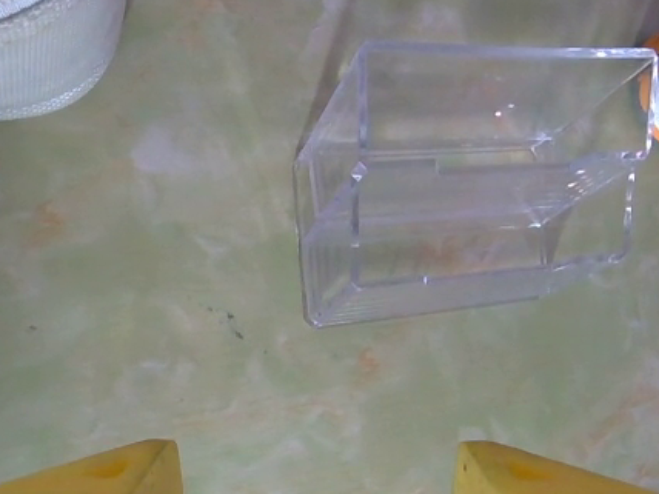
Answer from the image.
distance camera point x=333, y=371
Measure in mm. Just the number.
223
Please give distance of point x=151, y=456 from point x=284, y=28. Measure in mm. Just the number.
172
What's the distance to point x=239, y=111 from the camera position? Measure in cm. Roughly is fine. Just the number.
21
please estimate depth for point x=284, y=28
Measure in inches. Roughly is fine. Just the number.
9
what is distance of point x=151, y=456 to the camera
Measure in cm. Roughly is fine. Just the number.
8
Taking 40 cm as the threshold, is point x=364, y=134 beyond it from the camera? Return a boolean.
false
